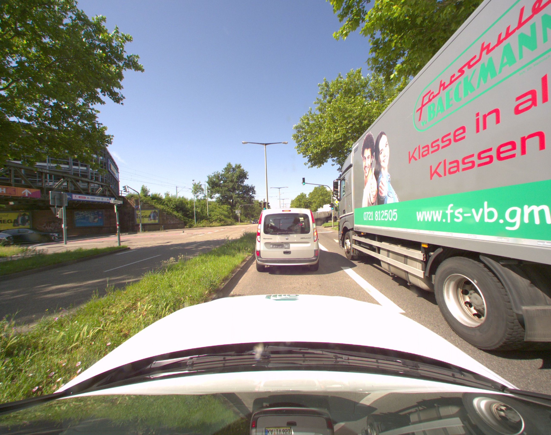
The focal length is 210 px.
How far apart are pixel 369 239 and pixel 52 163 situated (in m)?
16.8

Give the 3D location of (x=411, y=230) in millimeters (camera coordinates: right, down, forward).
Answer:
(2222, 232, 3455)

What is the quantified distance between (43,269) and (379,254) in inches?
467

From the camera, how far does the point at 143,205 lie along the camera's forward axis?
38963 mm

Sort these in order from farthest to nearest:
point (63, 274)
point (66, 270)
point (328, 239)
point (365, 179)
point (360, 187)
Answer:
point (328, 239) → point (66, 270) → point (63, 274) → point (360, 187) → point (365, 179)

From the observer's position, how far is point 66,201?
18748 mm

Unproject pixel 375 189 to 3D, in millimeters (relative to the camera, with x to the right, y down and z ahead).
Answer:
(2217, -606, 4744)

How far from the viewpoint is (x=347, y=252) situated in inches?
293

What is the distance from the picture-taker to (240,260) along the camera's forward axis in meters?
6.39

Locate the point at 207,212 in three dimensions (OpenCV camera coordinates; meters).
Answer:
(-19.01, -1.01, 54.25)

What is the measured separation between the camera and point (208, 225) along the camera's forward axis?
1808 inches

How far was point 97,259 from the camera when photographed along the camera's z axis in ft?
32.7

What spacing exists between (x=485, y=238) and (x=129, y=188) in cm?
3317

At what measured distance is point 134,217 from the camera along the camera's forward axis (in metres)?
37.9

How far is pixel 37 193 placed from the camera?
24.9 metres

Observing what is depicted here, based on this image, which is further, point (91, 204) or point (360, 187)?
point (91, 204)

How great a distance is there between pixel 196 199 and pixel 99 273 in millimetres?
52413

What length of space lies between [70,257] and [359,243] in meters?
12.7

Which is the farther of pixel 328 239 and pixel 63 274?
pixel 328 239

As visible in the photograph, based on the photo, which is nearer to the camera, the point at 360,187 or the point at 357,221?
the point at 360,187

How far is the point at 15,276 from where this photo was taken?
7073 mm

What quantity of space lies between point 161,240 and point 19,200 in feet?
75.8

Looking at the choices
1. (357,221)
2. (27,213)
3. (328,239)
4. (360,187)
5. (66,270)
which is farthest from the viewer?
(27,213)
